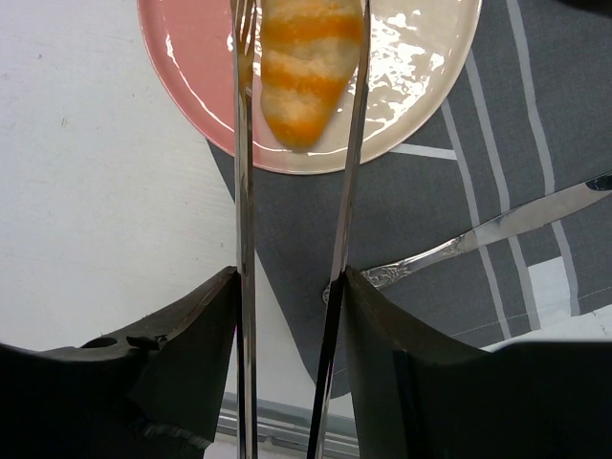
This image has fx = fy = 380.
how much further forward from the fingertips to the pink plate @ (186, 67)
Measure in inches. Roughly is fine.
~6 inches
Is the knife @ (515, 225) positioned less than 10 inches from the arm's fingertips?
Yes
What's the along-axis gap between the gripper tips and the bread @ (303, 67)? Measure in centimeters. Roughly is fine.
~13 centimeters
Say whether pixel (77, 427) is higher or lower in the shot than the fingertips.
Lower
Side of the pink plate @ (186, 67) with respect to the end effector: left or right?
Left
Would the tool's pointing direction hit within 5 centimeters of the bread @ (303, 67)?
Yes
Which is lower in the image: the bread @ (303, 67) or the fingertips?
The fingertips
